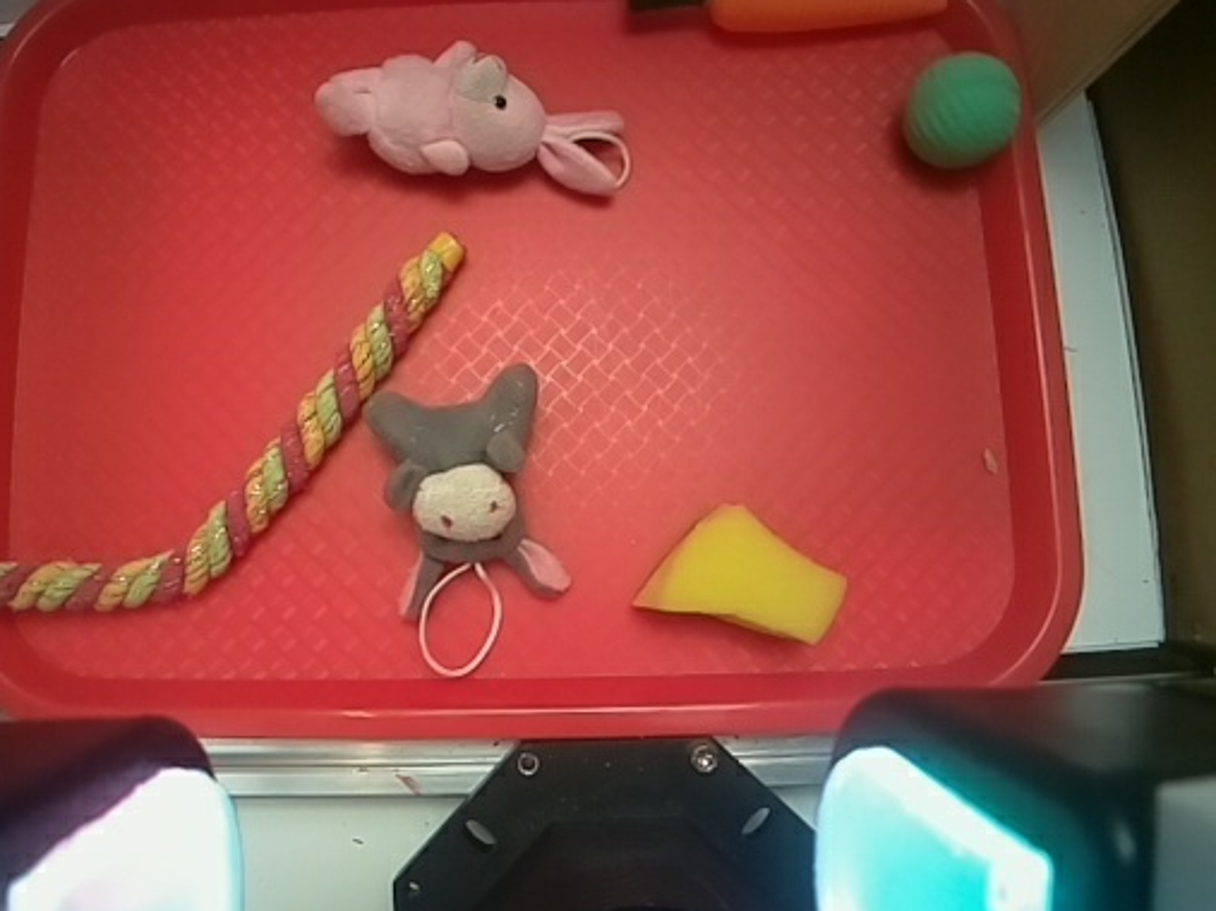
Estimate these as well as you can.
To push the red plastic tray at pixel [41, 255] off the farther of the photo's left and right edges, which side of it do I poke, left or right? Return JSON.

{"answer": "left"}

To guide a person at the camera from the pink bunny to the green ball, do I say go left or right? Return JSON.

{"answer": "right"}

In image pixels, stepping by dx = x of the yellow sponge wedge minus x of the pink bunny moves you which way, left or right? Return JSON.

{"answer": "right"}

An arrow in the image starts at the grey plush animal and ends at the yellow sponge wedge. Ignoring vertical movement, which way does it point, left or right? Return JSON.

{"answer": "right"}

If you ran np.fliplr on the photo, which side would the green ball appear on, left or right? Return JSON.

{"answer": "left"}

